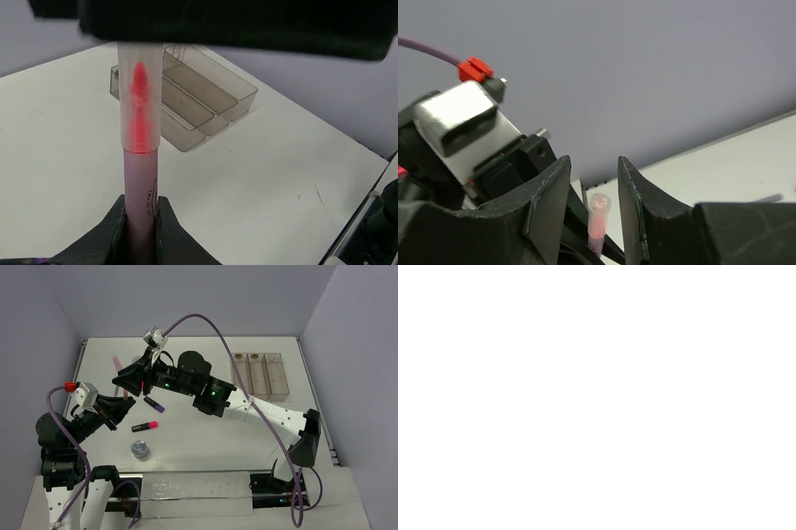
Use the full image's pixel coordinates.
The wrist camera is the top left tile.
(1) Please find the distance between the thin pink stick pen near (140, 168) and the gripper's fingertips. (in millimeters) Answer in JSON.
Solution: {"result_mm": 48}
